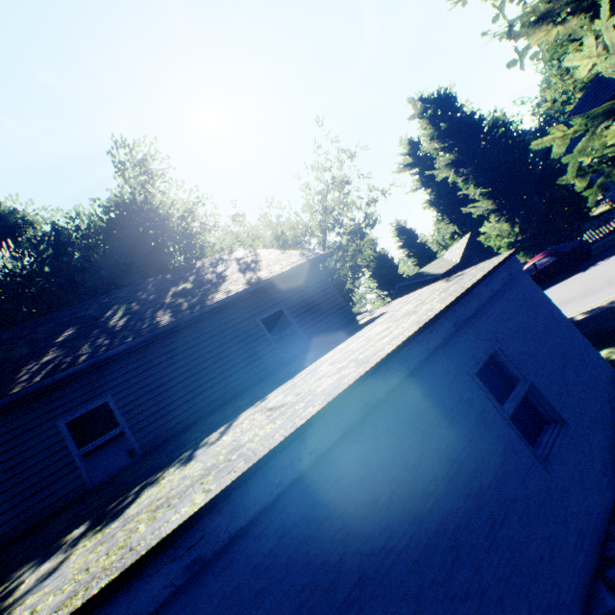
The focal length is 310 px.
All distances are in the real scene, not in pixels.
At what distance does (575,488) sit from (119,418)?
8202 mm

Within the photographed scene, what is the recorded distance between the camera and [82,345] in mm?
7836

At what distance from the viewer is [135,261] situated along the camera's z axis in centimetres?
1909

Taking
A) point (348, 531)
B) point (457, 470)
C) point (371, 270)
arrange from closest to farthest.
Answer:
point (348, 531) → point (457, 470) → point (371, 270)

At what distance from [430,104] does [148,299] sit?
79.8ft

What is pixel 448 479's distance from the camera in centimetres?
350

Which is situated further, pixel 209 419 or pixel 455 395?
pixel 209 419

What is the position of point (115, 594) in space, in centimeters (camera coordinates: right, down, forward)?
(-134, 201, 215)

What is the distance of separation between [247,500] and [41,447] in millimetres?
6041

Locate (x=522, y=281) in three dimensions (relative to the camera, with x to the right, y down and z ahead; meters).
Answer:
(4.12, -0.51, 5.89)

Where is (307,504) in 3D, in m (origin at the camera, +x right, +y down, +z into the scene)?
(0.00, 1.85, 2.88)

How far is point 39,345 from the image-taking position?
340 inches

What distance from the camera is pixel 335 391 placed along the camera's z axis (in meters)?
3.45

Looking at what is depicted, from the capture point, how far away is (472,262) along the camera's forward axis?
126 feet

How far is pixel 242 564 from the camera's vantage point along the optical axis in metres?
2.52

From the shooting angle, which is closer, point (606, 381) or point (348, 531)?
point (348, 531)

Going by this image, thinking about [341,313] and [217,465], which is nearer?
[217,465]

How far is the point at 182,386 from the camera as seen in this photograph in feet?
24.8

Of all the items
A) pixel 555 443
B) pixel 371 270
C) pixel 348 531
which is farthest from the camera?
pixel 371 270

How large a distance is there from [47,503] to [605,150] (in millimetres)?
13173

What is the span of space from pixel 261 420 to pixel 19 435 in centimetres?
565

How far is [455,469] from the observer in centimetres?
359

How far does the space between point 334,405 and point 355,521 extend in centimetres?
107
